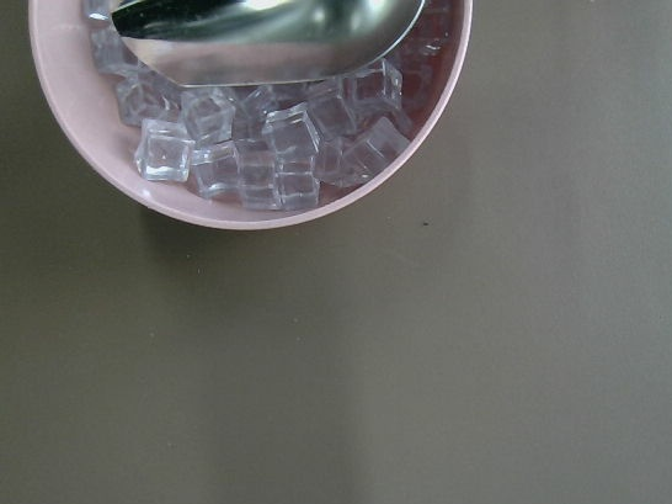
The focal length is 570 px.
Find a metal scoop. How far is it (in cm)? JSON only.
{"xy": [195, 42], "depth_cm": 26.3}
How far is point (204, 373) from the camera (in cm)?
35.3
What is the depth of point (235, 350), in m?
0.352
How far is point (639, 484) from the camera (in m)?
0.340
